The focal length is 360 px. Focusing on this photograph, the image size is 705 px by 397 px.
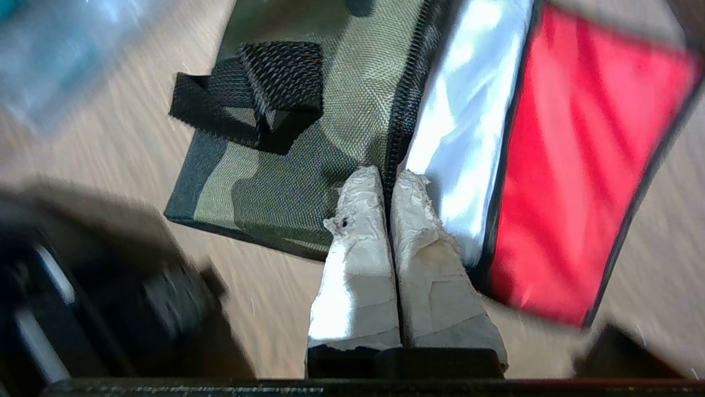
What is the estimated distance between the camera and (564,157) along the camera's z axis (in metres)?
0.377

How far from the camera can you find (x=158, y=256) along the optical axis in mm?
455

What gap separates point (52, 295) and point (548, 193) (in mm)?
463

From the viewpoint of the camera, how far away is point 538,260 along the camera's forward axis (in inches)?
15.46

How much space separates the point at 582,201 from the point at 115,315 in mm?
477

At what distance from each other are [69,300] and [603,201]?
512 mm

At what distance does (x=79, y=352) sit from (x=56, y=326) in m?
0.025

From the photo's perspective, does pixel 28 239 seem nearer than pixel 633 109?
Yes

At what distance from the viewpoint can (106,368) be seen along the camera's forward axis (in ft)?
0.912

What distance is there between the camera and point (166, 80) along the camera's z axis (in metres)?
0.453

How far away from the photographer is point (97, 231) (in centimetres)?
46.3

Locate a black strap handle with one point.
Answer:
(259, 88)

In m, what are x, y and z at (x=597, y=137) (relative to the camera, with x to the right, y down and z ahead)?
(0.256, -0.066, 0.373)

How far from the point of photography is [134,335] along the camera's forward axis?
1.055 ft

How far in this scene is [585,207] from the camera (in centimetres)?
38.2

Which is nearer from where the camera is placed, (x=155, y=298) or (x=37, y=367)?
(x=37, y=367)

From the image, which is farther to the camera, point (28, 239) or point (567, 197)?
point (567, 197)

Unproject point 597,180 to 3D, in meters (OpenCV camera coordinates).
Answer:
(0.261, -0.020, 0.379)
